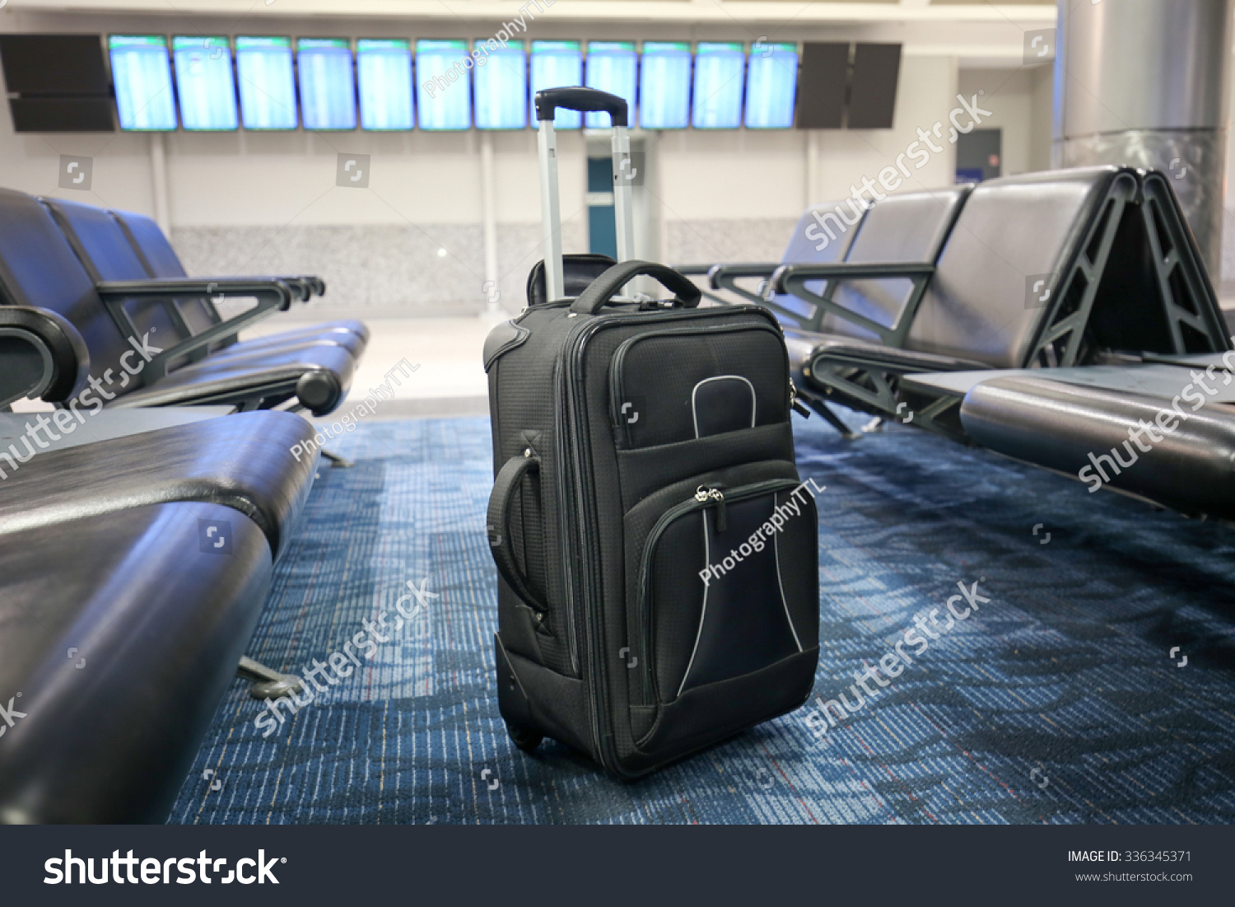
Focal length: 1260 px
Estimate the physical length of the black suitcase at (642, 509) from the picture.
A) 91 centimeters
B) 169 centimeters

A

